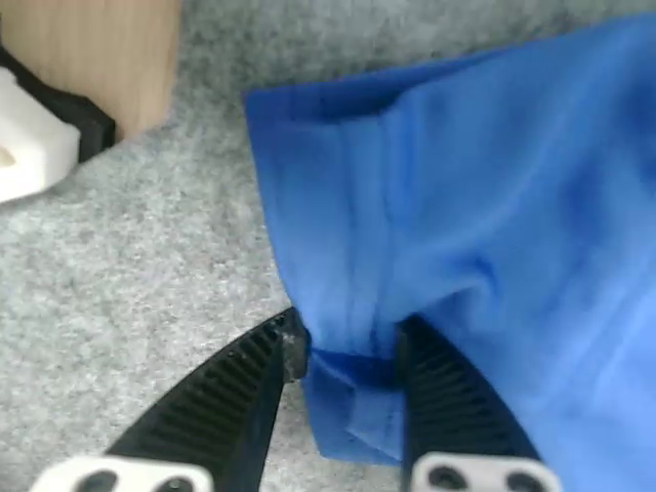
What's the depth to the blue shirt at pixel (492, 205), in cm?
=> 9.7
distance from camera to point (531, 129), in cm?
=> 9.1
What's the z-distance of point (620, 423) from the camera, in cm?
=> 12.4
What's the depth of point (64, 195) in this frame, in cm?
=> 10.0
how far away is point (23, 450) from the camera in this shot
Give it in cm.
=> 13.9
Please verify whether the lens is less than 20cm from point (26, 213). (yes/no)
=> Yes
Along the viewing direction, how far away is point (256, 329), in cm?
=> 11.4
